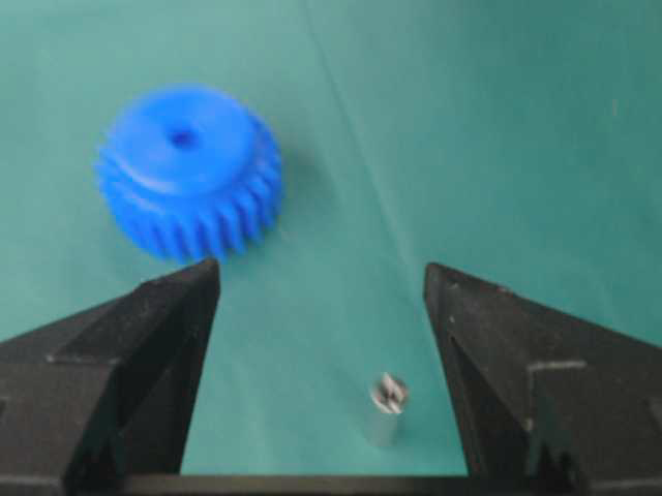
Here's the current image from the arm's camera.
more remote of point (x=320, y=371) and point (x=109, y=76): Point (x=109, y=76)
point (x=131, y=116) camera depth: 0.29 metres
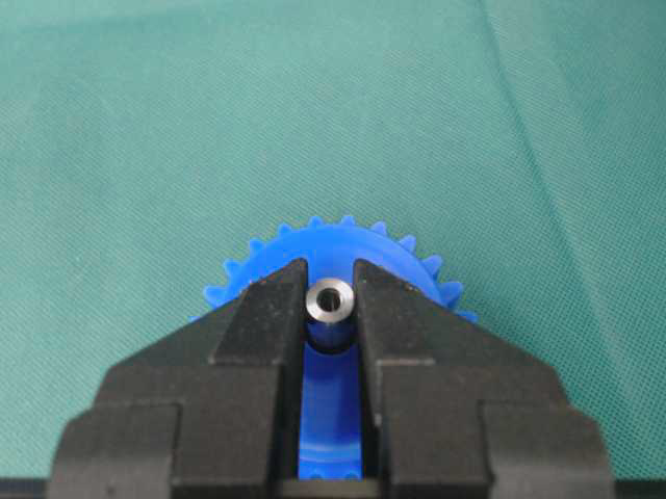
more remote of point (x=640, y=359) and point (x=504, y=40): Point (x=504, y=40)
point (x=148, y=218) camera depth: 0.23 metres
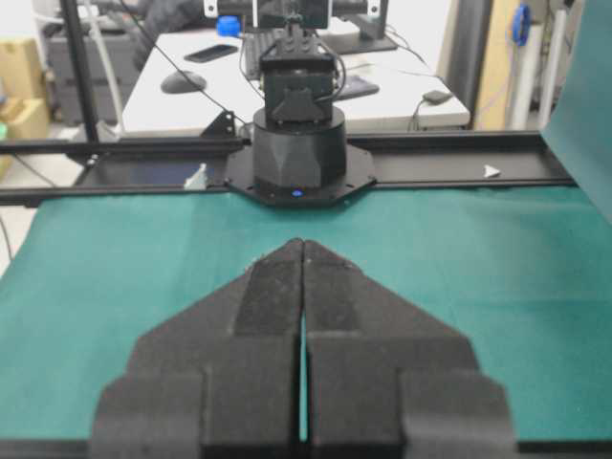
more remote of point (x=386, y=275) and point (x=563, y=424): Point (x=386, y=275)
point (x=42, y=71) camera depth: 3.44 metres
